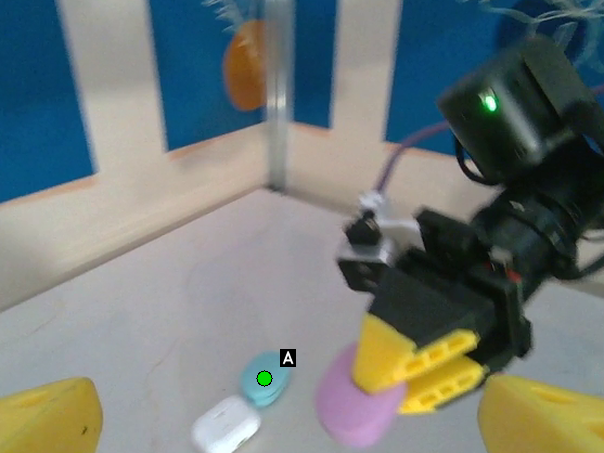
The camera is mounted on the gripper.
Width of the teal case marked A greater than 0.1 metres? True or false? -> false
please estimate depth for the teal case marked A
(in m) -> around 0.422 metres
